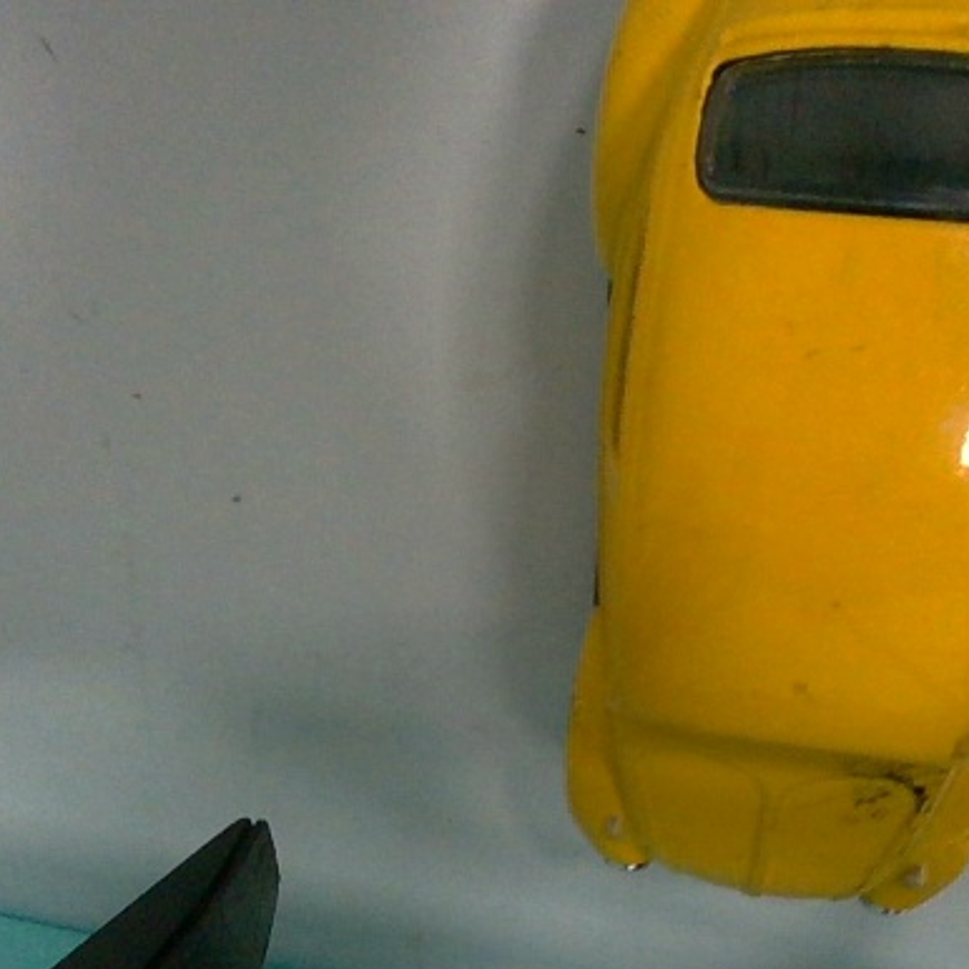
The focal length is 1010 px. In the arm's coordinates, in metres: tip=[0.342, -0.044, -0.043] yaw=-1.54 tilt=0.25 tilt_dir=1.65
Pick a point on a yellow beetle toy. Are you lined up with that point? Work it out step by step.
Yellow beetle toy: at (882, 219)
Going straight down, the gripper lands at: (659, 827)
Offset right in the picture ≈ 0.012 m
Offset up in the picture ≈ 0.060 m
Picture right, in the arm's axes = (cos(yaw), sin(yaw)) = (cos(-1.54), sin(-1.54)) = (0.031, -1.000)
Picture up, in the arm's axes = (-sin(yaw), cos(yaw)) = (1.000, 0.031)
Move = offset right × picture right + offset up × picture up = 0.012 × (0.031, -1.000) + 0.060 × (1.000, 0.031) = (0.060, -0.010) m
Target = tip + move = (0.342, -0.044) + (0.060, -0.010) = (0.402, -0.054) m
Length of the move = √(0.060² + (-0.010)²) = 0.061 m
Lined up (within 0.02 m)? 0.061 ≥ 0.02, so no
